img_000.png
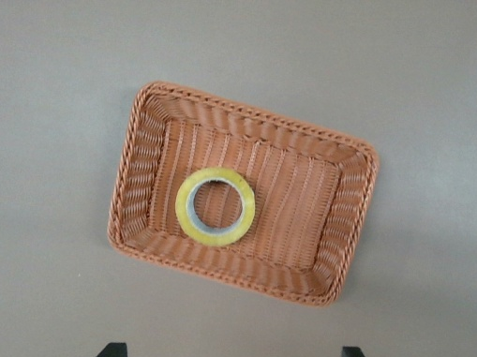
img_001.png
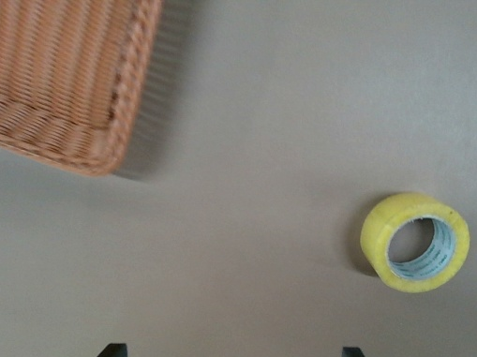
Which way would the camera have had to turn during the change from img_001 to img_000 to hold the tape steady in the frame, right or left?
left

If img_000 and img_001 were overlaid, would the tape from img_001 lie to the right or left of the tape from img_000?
right

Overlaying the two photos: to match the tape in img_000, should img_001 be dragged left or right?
left

